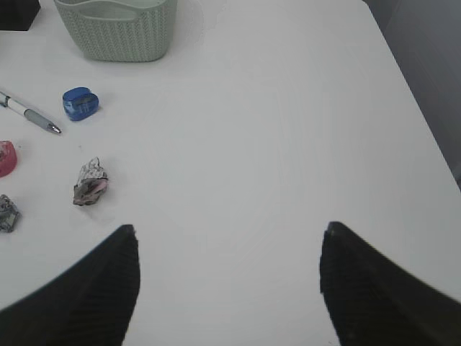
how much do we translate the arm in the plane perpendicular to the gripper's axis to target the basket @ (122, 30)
Left by 130 millimeters, up by 35 millimeters
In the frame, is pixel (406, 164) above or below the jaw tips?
Above
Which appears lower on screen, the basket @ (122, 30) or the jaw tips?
The jaw tips
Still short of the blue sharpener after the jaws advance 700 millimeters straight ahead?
No
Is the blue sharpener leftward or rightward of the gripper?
Left
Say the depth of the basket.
~463 millimeters
